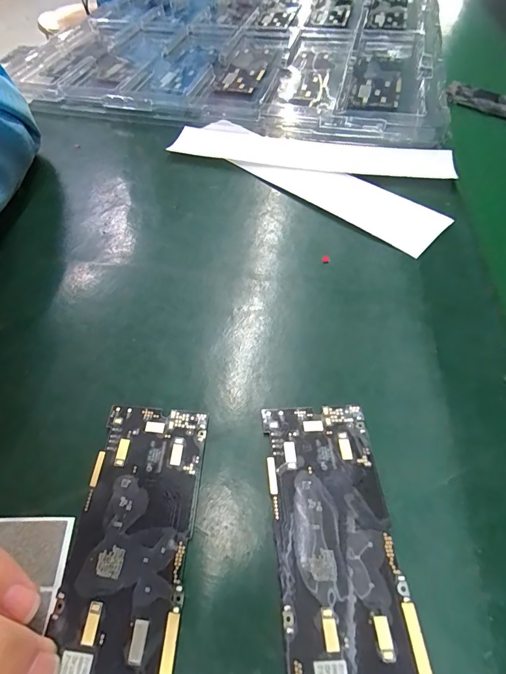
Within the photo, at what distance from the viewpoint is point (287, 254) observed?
0.772 feet

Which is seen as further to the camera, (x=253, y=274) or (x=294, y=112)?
(x=294, y=112)

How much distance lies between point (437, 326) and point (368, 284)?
43 mm

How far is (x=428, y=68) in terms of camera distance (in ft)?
1.165

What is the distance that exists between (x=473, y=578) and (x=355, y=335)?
4.14 inches

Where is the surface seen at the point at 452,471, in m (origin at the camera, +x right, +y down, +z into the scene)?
(0.082, 0.054, 0.166)

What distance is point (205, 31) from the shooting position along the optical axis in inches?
17.06

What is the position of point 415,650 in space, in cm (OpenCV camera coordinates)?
(5.2, 10.0, 13.7)

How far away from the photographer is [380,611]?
0.464 feet

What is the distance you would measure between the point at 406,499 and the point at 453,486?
0.065 ft

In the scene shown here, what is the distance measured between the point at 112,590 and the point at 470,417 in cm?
16.1

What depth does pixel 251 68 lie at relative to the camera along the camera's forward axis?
37.9 centimetres

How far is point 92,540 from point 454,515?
0.140 metres

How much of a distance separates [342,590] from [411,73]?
0.435 meters

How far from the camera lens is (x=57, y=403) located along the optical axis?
177 millimetres

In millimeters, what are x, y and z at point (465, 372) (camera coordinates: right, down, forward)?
(101, 15, 189)

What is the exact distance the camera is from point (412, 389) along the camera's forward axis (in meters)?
0.186

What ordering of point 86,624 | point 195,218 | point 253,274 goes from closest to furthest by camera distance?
point 86,624, point 253,274, point 195,218

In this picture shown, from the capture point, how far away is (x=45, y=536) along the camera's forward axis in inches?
5.83

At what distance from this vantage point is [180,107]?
1.050 feet

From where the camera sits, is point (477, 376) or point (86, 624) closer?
point (86, 624)

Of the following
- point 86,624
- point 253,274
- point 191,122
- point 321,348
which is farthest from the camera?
point 191,122

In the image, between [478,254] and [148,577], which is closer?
[148,577]
